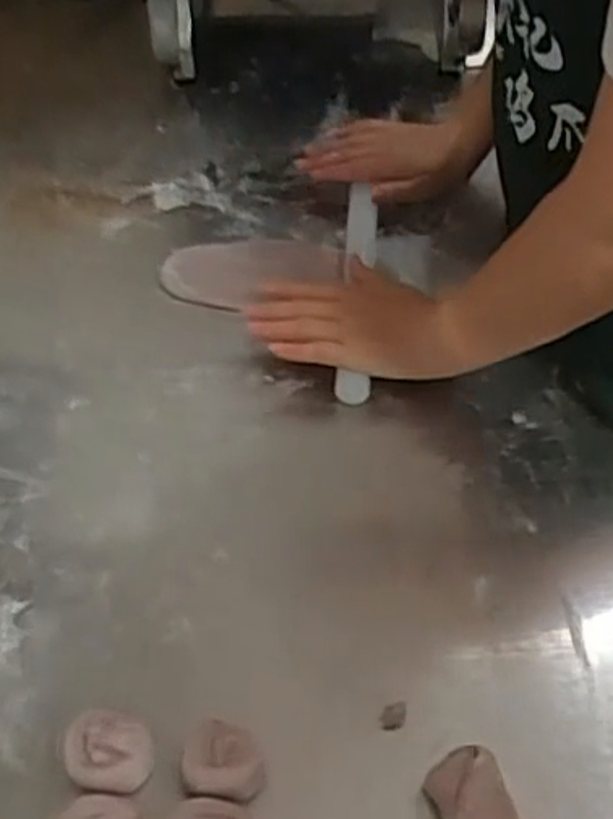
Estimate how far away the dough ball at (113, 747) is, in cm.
55.9
